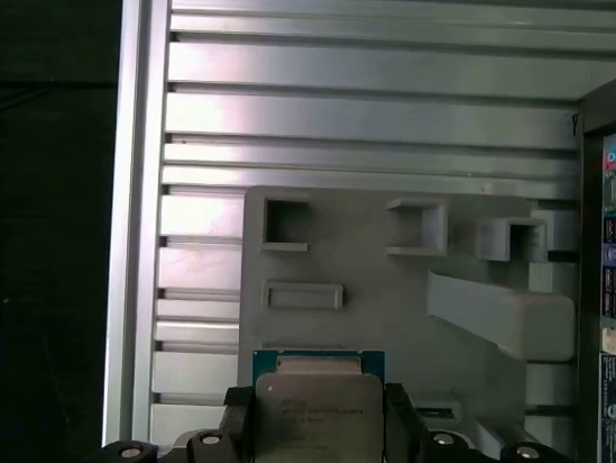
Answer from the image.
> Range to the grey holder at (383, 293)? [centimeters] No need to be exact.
about 34 centimeters
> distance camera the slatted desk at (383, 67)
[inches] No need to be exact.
about 14 inches
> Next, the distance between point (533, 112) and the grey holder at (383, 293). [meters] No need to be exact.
about 0.18 meters
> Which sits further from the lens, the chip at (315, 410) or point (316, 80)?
point (316, 80)
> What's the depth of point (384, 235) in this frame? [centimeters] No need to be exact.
about 34 centimeters
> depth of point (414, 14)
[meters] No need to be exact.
about 0.35 meters
